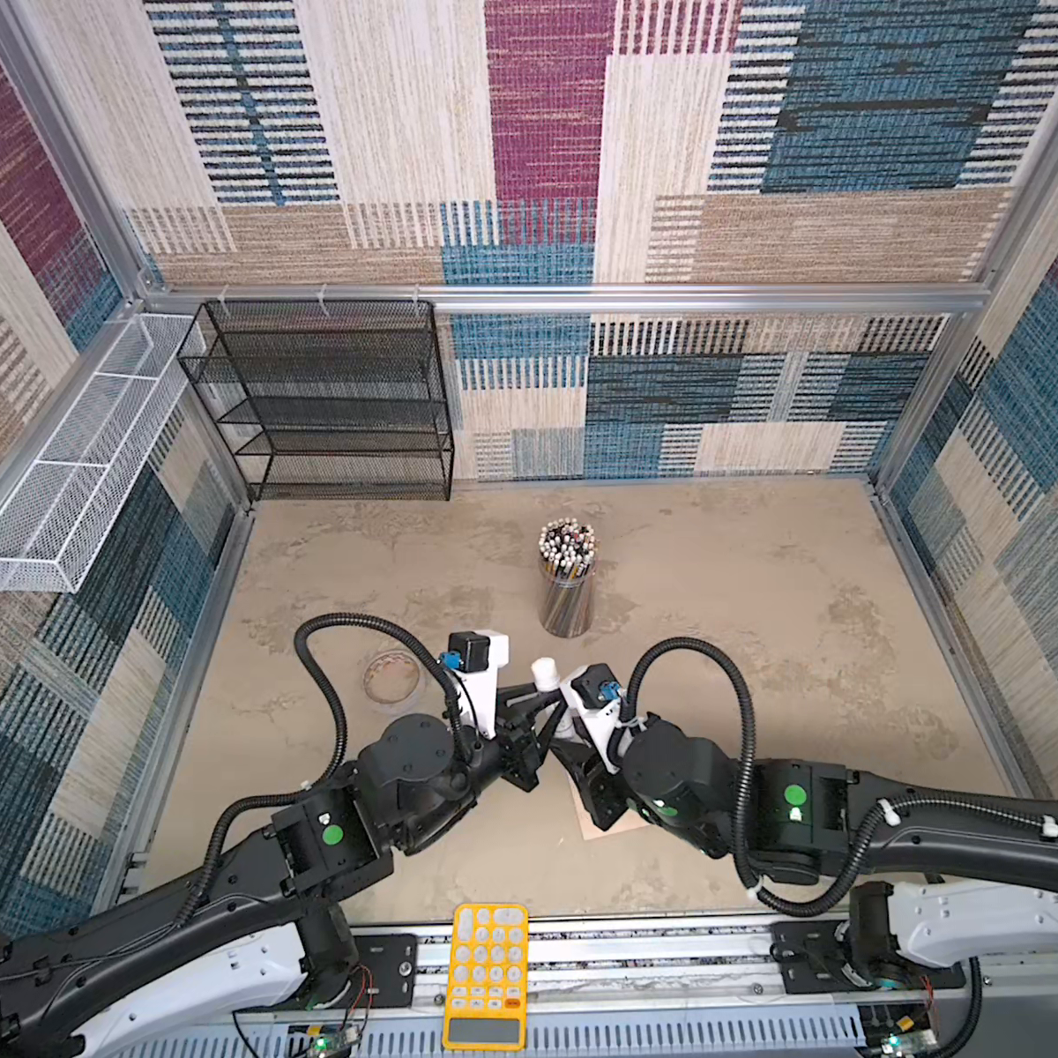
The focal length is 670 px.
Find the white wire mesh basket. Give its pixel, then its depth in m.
(41, 536), 0.713 m
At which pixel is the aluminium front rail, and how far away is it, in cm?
(717, 960), 76.7 cm
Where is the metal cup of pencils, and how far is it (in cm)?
(567, 547), 89.0 cm
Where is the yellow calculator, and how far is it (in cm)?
(486, 996), 71.9 cm
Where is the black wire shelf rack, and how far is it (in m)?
(310, 400), 1.115 m
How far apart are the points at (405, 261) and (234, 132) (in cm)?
24.1
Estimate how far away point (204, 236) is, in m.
0.892
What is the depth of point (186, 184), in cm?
83.9
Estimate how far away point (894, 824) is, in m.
0.468
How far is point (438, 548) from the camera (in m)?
1.140
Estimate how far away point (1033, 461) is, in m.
0.891
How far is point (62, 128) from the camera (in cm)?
76.9
